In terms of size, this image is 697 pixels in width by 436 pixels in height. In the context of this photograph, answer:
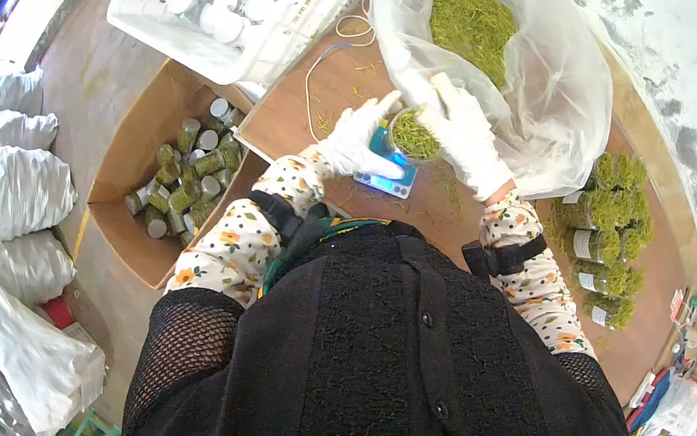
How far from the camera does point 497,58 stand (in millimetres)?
499

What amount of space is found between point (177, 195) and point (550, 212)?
1.180m

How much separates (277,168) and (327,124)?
194mm

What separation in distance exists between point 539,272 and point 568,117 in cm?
32.8

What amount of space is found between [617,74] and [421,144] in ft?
2.174

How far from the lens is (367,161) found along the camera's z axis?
393mm

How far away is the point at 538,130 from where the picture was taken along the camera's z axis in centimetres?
43.6

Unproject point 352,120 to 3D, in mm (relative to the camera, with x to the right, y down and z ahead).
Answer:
(3, -150, 427)

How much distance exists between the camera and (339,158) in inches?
15.00

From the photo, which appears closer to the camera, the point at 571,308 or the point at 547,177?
the point at 571,308

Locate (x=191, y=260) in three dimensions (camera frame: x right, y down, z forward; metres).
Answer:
(-0.159, 0.040, 0.257)

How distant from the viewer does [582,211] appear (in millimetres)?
451

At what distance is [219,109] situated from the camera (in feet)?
3.628

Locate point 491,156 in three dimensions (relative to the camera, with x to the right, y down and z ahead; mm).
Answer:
(177, -79, 325)

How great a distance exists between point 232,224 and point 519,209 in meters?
0.338

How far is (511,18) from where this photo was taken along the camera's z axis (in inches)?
18.70

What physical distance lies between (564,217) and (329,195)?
0.517m

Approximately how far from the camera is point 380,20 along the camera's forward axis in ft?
1.454

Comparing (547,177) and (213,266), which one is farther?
(547,177)

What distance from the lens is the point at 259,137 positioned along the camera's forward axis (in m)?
0.500
